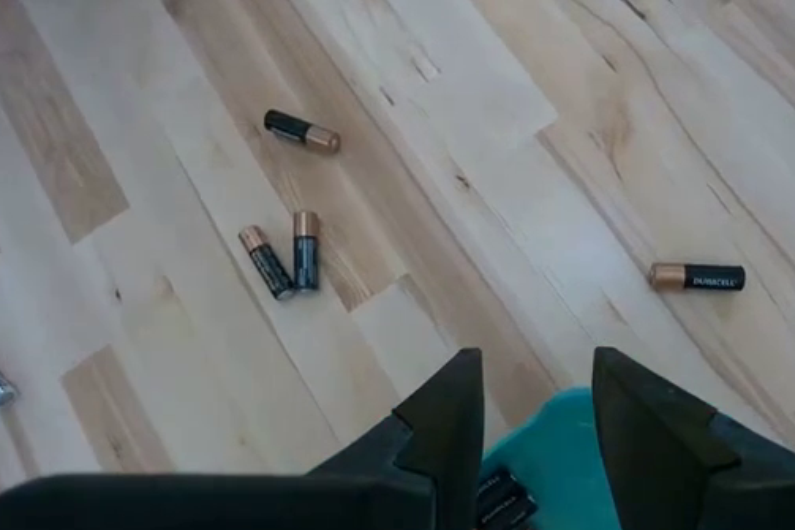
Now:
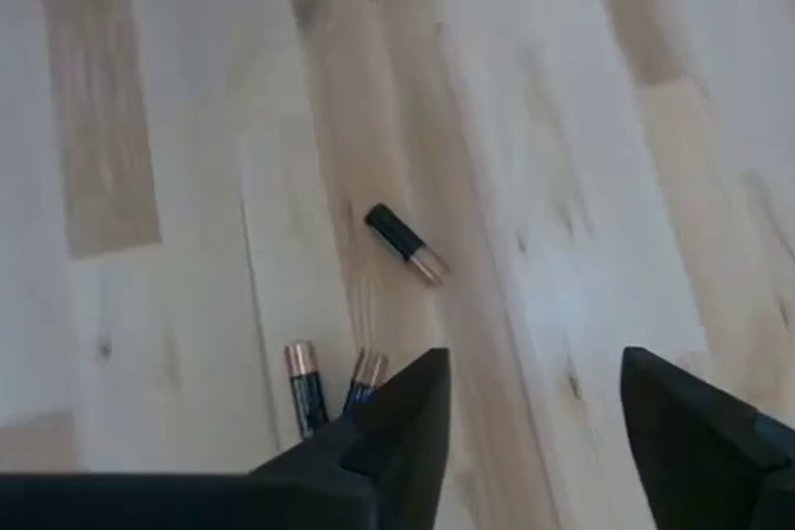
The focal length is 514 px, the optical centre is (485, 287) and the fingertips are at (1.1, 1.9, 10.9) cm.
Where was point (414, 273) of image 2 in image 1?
[316, 151]
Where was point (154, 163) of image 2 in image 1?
[104, 154]
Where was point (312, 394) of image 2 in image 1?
[268, 259]
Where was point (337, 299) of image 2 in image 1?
[266, 191]
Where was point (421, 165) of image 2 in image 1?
[295, 75]
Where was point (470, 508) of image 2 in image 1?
[417, 300]
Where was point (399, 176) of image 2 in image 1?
[285, 90]
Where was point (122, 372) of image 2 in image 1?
[135, 306]
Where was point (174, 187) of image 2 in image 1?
[125, 164]
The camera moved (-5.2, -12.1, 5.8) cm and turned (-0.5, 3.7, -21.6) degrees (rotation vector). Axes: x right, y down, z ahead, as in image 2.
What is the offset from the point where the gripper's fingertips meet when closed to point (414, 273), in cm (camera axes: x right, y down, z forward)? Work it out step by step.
Same point in image 1: (316, 151)
Lens distortion: small
Corrected for the turn = (316, 151) rotated by (0.5, -3.7, 21.6) degrees = (344, 83)
Disparity in y = 83 - 273 = -190 px
Pixels from centre = 83 - 287 = -204 px
Depth = (focal length * move down - pixels from centre * move ahead) / disparity = (514 * (-12.1) - (-204) * 5.8) / (-190) = (-6219.4 - (-1183.2)) / (-190) = -5036.2 / (-190) = 26.5 cm
Right of the camera = (x - centre x) * depth / focal length = (414 - 485) * 26.5 / 514 = -3.7 cm
Down from the camera = (y - centre y) * depth / focal length = (273 - 287) * 26.5 / 514 = -0.7 cm
Offset = (right, down, depth) - fingertips = (-3.7, -0.7, 26.5) - (1.1, 1.9, 10.9) = (-4.8, -2.6, 15.6) cm
Between the fingers? no
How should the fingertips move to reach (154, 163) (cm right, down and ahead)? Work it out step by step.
Same point in image 1: (104, 154)
Lens distortion: small
Corrected for the turn = (104, 154) rotated by (0.5, -3.7, 21.6) degrees = (132, -1)
Disparity in y = -1 - 163 = -164 px
Pixels from centre = -1 - 287 = -288 px
Depth = (focal length * move down - pixels from centre * move ahead) / disparity = (514 * (-12.1) - (-288) * 5.8) / (-164) = (-6219.4 - (-1670.4)) / (-164) = -4549 / (-164) = 27.7 cm
Right of the camera ~ -18.1 cm
Down from the camera ~ -6.7 cm
Offset = (right, down, depth) - fingertips = (-18.1, -6.7, 27.7) - (1.1, 1.9, 10.9) = (-19.2, -8.6, 16.8) cm
Between the fingers? no
